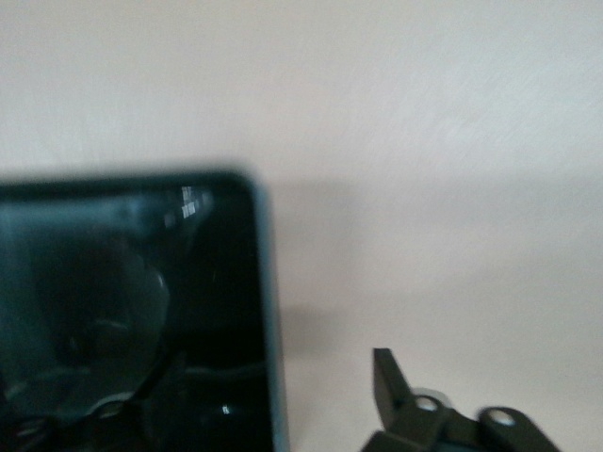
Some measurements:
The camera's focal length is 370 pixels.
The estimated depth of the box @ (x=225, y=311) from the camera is 23.7 centimeters.
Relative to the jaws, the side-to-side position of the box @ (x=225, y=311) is 3.9 centimeters left.
